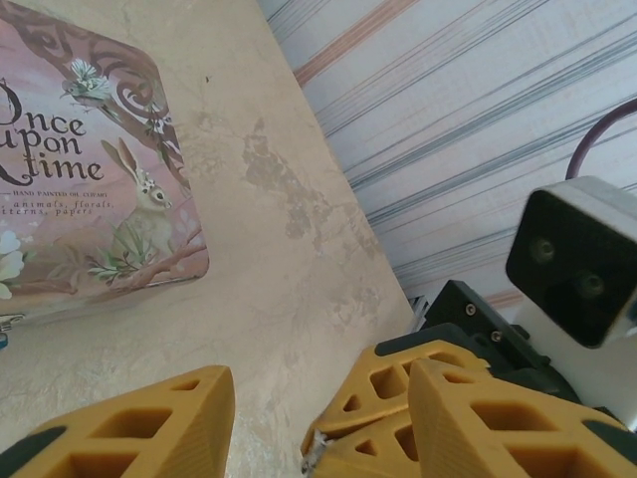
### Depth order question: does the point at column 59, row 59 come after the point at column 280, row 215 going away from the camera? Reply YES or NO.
NO

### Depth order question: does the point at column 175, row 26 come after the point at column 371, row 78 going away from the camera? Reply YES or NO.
NO

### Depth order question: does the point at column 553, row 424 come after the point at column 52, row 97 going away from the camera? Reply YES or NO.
NO

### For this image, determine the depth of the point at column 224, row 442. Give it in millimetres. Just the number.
87

